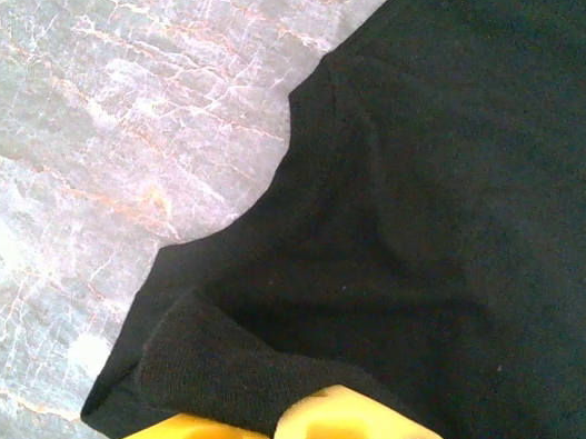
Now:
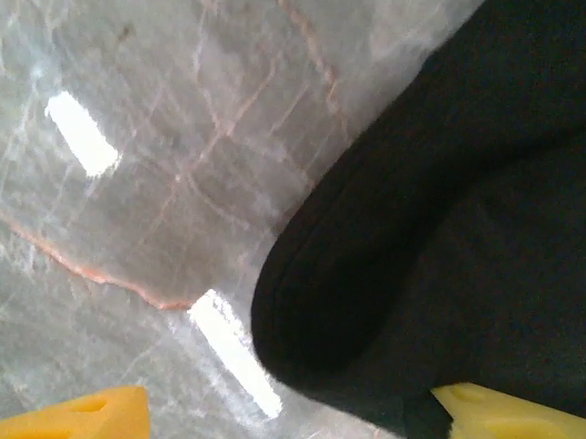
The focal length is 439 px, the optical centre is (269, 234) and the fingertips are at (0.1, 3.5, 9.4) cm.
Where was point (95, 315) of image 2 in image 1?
[43, 432]
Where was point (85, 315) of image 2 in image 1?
[39, 433]
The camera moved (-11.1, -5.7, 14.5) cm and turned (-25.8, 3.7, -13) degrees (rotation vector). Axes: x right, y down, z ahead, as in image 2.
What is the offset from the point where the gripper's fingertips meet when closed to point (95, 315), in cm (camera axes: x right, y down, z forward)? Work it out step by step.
Same point in image 1: (43, 432)
Lens distortion: small
Without the rotation = (43, 432) rotated by (25.8, -3.7, 13) degrees = (7, 171)
Shift in y = 171 - 315 = -144 px
Pixels from centre = 171 - 234 = -63 px
Depth = (focal length × move down - pixels from centre × move ahead) / shift = (439 × (-5.7) - (-63) × 14.5) / (-144) = (-2502.3 - (-913.5)) / (-144) = -1588.8 / (-144) = 11.0 cm
Right of the camera = (x - centre x) × depth / focal length = (95 - 269) × 11.0 / 439 = -4.4 cm
Down from the camera = (y - centre y) × depth / focal length = (315 - 234) × 11.0 / 439 = 2.0 cm
Offset = (right, down, depth) - fingertips = (-4.4, 2.0, 11.0) - (0.1, 3.5, 9.4) = (-4.5, -1.5, 1.6) cm
If I closed now, would that point be between the fingertips? no
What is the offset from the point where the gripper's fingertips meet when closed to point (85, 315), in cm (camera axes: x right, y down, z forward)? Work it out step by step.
Same point in image 1: (39, 433)
Lens distortion: small
Without the rotation = (39, 433) rotated by (25.8, -3.7, 13) degrees = (3, 171)
Shift in y = 171 - 315 = -144 px
Pixels from centre = 171 - 234 = -63 px
Depth = (focal length × move down - pixels from centre × move ahead) / shift = (439 × (-5.7) - (-63) × 14.5) / (-144) = (-2502.3 - (-913.5)) / (-144) = -1588.8 / (-144) = 11.0 cm
Right of the camera = (x - centre x) × depth / focal length = (85 - 269) × 11.0 / 439 = -4.6 cm
Down from the camera = (y - centre y) × depth / focal length = (315 - 234) × 11.0 / 439 = 2.0 cm
Offset = (right, down, depth) - fingertips = (-4.6, 2.0, 11.0) - (0.1, 3.5, 9.4) = (-4.7, -1.5, 1.6) cm
If I closed now, would that point be between the fingertips? no
